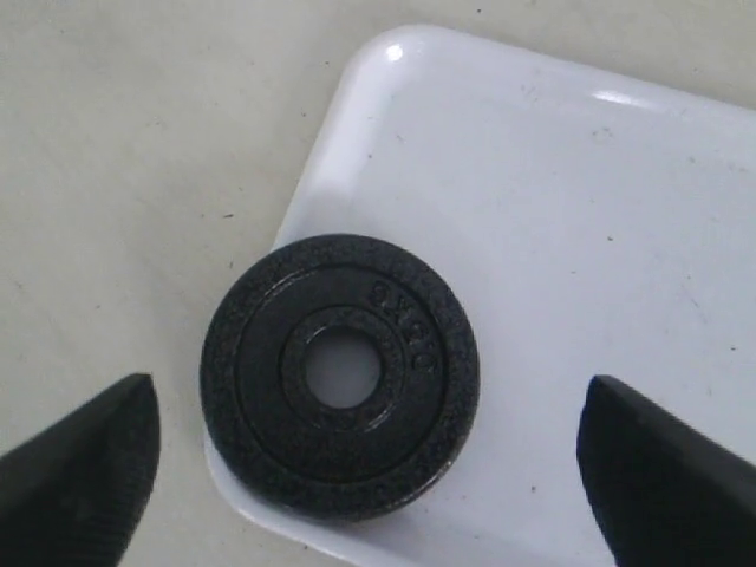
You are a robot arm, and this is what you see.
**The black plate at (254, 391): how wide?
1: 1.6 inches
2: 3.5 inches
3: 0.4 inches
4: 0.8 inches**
2

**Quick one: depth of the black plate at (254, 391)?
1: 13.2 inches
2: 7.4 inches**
2

